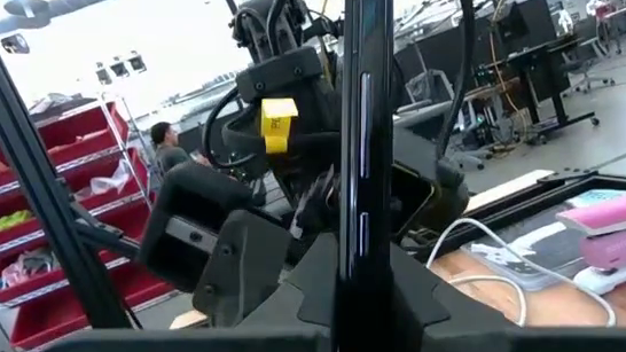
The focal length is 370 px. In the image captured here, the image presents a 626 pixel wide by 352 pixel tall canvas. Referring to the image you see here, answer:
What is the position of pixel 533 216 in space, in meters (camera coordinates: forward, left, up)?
(0.558, -0.338, -0.061)

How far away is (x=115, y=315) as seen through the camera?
53.2 cm

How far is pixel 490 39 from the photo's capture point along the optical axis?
3231 mm

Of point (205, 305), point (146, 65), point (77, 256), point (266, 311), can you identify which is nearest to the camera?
point (266, 311)

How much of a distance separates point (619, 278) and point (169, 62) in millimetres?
3594

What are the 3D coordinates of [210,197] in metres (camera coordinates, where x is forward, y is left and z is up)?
(0.200, 0.054, -0.012)

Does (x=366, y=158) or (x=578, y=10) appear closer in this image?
(x=366, y=158)

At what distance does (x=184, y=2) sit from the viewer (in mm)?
3383

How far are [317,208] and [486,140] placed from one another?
3625mm

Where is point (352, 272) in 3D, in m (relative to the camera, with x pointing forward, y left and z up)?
(0.075, -0.008, -0.020)

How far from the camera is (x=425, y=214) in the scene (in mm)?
192

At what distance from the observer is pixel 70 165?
2.451 m

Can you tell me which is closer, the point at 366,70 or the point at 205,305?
the point at 366,70

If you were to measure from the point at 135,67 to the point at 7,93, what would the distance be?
125.44 inches

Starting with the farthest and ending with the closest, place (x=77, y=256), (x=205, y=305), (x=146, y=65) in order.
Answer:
(x=146, y=65) → (x=77, y=256) → (x=205, y=305)

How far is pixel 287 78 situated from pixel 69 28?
379.5cm

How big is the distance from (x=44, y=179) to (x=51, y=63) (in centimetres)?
336.3

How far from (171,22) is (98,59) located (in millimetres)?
699

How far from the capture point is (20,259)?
2433mm

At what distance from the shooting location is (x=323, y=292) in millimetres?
68

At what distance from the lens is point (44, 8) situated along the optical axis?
10.283 ft

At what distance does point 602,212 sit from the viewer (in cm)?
36.7

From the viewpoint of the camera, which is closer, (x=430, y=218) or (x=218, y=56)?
(x=430, y=218)
